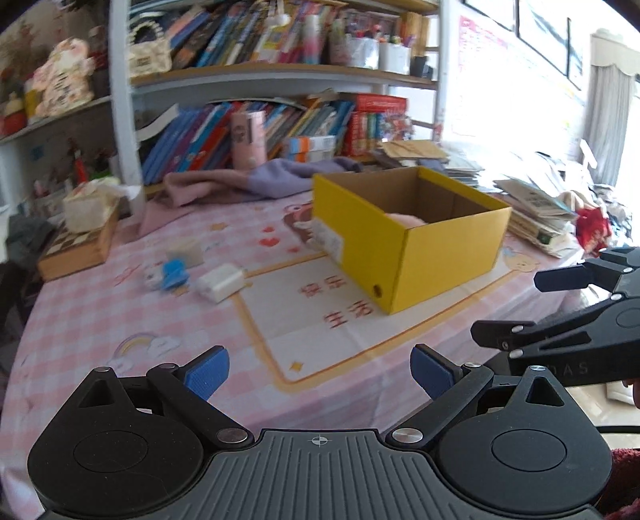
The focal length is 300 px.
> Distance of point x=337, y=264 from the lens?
~457 mm.
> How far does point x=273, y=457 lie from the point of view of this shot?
~53 mm.
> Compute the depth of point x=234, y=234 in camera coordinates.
~535 mm.
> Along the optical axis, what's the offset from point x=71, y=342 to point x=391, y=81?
~502 mm.
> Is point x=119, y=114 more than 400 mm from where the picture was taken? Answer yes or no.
Yes.
